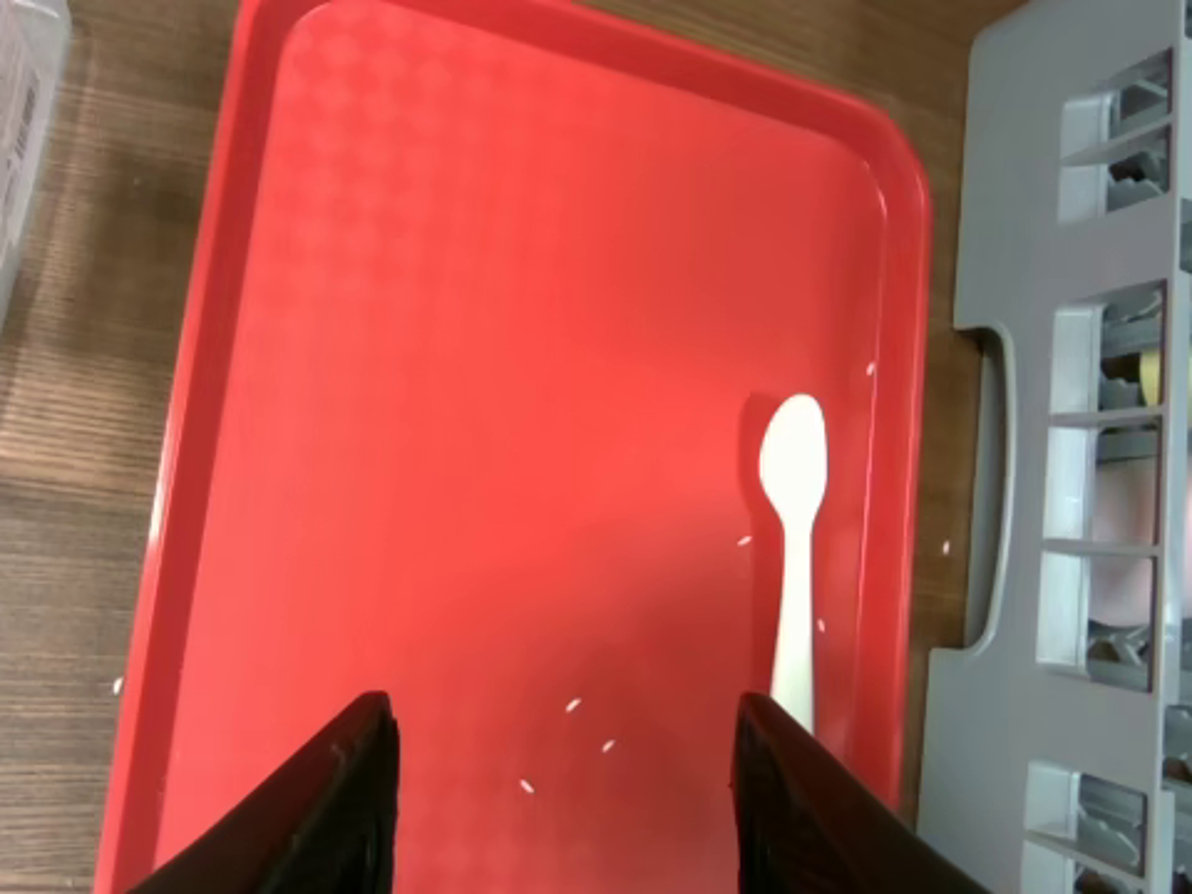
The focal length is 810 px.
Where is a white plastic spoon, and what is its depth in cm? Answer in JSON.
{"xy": [795, 473], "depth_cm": 33.9}
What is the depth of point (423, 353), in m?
0.30
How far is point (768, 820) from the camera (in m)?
0.08
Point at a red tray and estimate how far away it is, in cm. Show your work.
Location: (567, 234)
Edge pixels: (168, 437), (912, 478)
Span in the image = √((912 - 168)² + (478 - 437)²) = 745 px
Physical span ≈ 29.8 cm
Distance from the camera = focal length × physical span / span in the image = 810 × 29.8 / 745 = 32.4 cm
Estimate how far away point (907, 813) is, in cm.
36.0
